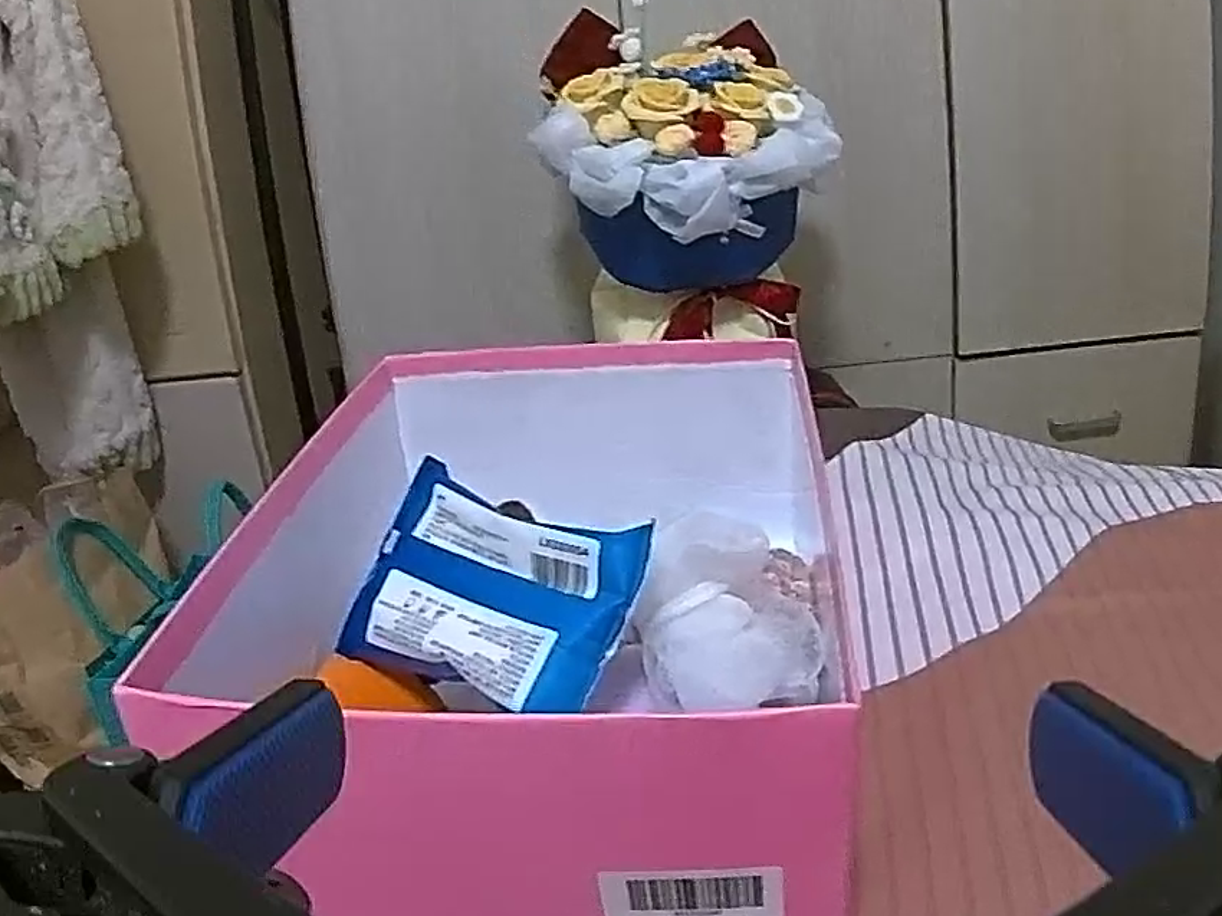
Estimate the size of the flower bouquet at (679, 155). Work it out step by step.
Actual span: about 25.7 cm
Edge pixels: (534, 147), (830, 165)
Span in the image = sqrt((830 - 534)^2 + (165 - 147)^2) = 297 px
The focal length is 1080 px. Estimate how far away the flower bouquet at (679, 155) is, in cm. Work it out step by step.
Distance = focal length * actual span / span in the image = 1080 * 25.7 / 297 = 93.5 cm
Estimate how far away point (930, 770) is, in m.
0.385
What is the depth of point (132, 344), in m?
1.287
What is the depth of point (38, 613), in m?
1.036
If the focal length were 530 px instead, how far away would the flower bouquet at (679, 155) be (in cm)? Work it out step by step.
Distance = focal length * actual span / span in the image = 530 * 25.7 / 297 = 45.9 cm
